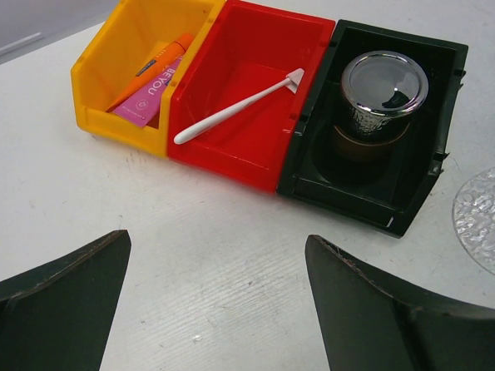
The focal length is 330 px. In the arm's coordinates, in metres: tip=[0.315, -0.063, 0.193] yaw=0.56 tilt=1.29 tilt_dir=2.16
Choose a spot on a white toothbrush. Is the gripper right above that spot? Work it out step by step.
White toothbrush: at (218, 116)
Spot straight below the gripper: (245, 294)
Offset right in the image ≈ -0.022 m
Offset up in the image ≈ 0.170 m
Image right, in the arm's axes = (cos(yaw), sin(yaw)) = (cos(0.56), sin(0.56)) = (0.847, 0.531)
Image up, in the arm's axes = (-sin(yaw), cos(yaw)) = (-0.531, 0.847)
Move = offset right × image right + offset up × image up = -0.022 × (0.847, 0.531) + 0.170 × (-0.531, 0.847) = (-0.109, 0.132) m
Target = tip + move = (0.315, -0.063) + (-0.109, 0.132) = (0.206, 0.069) m
Length of the move = √((-0.109)² + 0.132²) = 0.171 m
Lined up (within 0.02 m)? 0.171 ≥ 0.02, so no
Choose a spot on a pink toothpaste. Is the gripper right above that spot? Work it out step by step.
Pink toothpaste: at (141, 107)
Spot straight below the gripper: (245, 294)
Offset right in the image ≈ -0.108 m
Offset up in the image ≈ 0.191 m
Image right, in the arm's axes = (cos(yaw), sin(yaw)) = (cos(0.56), sin(0.56)) = (0.847, 0.531)
Image up, in the arm's axes = (-sin(yaw), cos(yaw)) = (-0.531, 0.847)
Move = offset right × image right + offset up × image up = -0.108 × (0.847, 0.531) + 0.191 × (-0.531, 0.847) = (-0.193, 0.104) m
Target = tip + move = (0.315, -0.063) + (-0.193, 0.104) = (0.122, 0.041) m
Length of the move = √((-0.193)² + 0.104²) = 0.219 m
Lined up (within 0.02 m)? 0.219 ≥ 0.02, so no
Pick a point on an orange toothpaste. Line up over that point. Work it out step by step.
Orange toothpaste: at (177, 47)
Spot straight below the gripper: (245, 294)
Offset right in the image ≈ -0.075 m
Offset up in the image ≈ 0.282 m
Image right, in the arm's axes = (cos(yaw), sin(yaw)) = (cos(0.56), sin(0.56)) = (0.847, 0.531)
Image up, in the arm's axes = (-sin(yaw), cos(yaw)) = (-0.531, 0.847)
Move = offset right × image right + offset up × image up = -0.075 × (0.847, 0.531) + 0.282 × (-0.531, 0.847) = (-0.213, 0.199) m
Target = tip + move = (0.315, -0.063) + (-0.213, 0.199) = (0.102, 0.136) m
Length of the move = √((-0.213)² + 0.199²) = 0.291 m
Lined up already (within 0.02 m)? 0.291 ≥ 0.02, so no
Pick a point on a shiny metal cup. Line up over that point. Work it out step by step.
Shiny metal cup: at (384, 85)
Spot straight below the gripper: (245, 294)
Offset right in the image ≈ 0.117 m
Offset up in the image ≈ 0.140 m
Image right, in the arm's axes = (cos(yaw), sin(yaw)) = (cos(0.56), sin(0.56)) = (0.847, 0.531)
Image up, in the arm's axes = (-sin(yaw), cos(yaw)) = (-0.531, 0.847)
Move = offset right × image right + offset up × image up = 0.117 × (0.847, 0.531) + 0.140 × (-0.531, 0.847) = (0.025, 0.181) m
Target = tip + move = (0.315, -0.063) + (0.025, 0.181) = (0.340, 0.118) m
Length of the move = √(0.025² + 0.181²) = 0.183 m
Lined up already (within 0.02 m)? 0.183 ≥ 0.02, so no
